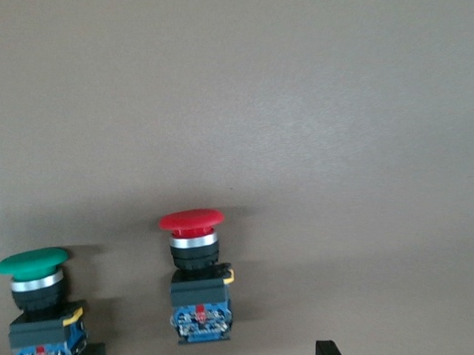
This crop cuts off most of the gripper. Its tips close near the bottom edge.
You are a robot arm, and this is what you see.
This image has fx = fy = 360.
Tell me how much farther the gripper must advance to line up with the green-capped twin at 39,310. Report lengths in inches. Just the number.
2.2
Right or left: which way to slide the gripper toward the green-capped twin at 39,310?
left
